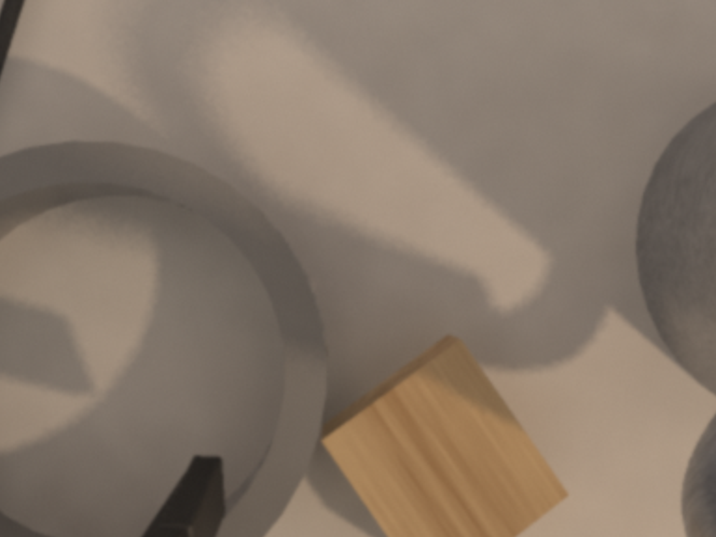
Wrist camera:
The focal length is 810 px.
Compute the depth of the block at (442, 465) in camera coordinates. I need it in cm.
17 cm from the camera.

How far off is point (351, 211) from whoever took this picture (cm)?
It's 19 cm away.

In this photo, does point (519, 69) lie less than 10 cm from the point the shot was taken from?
no

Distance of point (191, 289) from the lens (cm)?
Estimated at 19 cm.

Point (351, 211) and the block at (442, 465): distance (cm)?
6 cm or so.

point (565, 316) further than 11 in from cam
no

